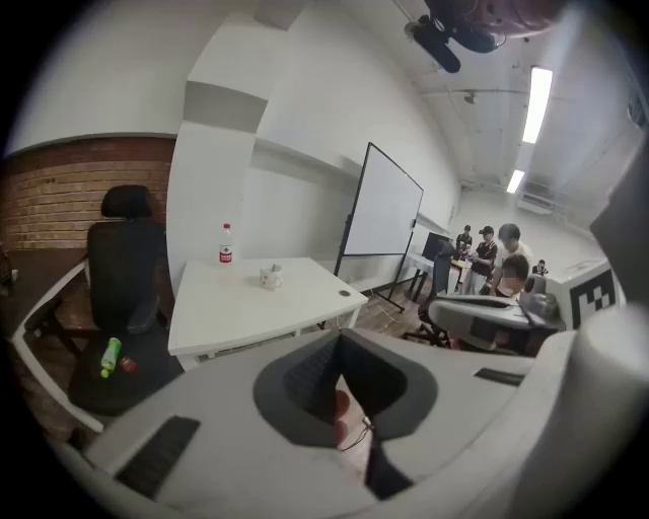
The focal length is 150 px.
Operator: Give the pixel coordinates of a small white cup.
Robot: 270,277
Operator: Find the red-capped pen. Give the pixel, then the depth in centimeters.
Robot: not in view
Operator: Find the depth of the red-labelled bottle. [centimeters] Number only.
Robot: 64.7
